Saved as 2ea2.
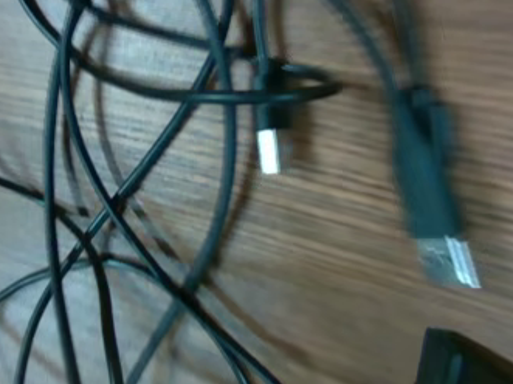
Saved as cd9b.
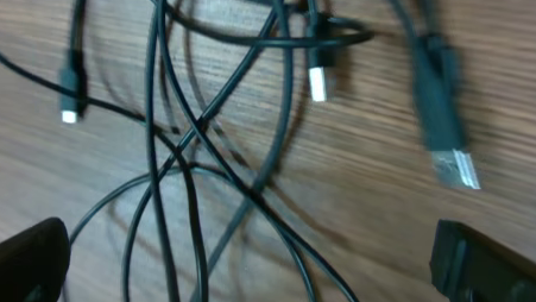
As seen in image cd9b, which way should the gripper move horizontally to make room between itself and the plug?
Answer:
Left
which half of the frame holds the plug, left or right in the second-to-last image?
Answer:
Right
